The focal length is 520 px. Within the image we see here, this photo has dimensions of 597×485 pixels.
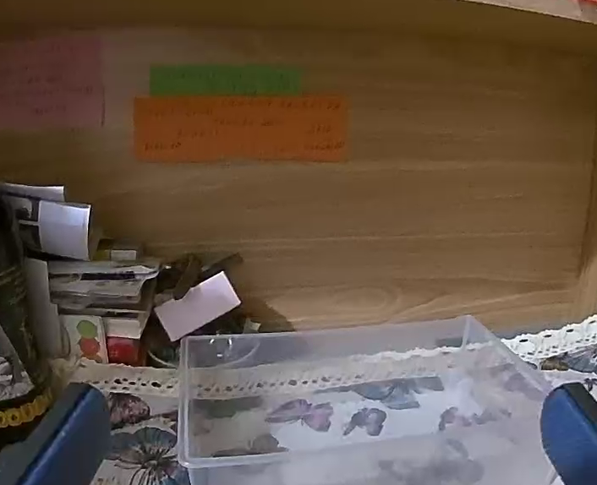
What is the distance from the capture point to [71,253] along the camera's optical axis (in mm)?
382

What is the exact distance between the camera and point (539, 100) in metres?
0.526

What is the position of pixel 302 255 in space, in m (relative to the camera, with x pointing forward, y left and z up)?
(0.532, -0.004, -0.013)

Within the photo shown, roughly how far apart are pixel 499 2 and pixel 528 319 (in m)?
0.444

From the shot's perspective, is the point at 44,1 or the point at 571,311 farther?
the point at 571,311

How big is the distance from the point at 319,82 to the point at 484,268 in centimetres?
28.4

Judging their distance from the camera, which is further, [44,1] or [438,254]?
[438,254]

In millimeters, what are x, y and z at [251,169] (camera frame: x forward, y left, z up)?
(498, 46, 71)

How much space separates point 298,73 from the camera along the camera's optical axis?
478 mm

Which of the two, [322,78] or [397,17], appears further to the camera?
[322,78]

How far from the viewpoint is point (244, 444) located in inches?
15.23

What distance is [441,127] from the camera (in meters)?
0.519

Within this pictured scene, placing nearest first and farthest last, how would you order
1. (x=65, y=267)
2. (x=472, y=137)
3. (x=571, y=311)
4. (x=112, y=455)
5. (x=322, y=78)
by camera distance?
1. (x=112, y=455)
2. (x=65, y=267)
3. (x=322, y=78)
4. (x=472, y=137)
5. (x=571, y=311)

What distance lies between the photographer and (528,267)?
1.925ft

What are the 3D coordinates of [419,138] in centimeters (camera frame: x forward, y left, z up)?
(51.9, -12.4, 10.7)

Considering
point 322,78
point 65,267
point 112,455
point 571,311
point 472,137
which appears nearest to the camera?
point 112,455

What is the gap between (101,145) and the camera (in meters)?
0.464

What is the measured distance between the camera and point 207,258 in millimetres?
514

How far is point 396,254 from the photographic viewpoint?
0.551 m

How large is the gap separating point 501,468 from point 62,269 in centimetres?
35.9

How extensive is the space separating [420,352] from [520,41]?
0.336 m

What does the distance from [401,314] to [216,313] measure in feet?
0.736

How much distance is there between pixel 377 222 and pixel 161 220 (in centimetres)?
22.0
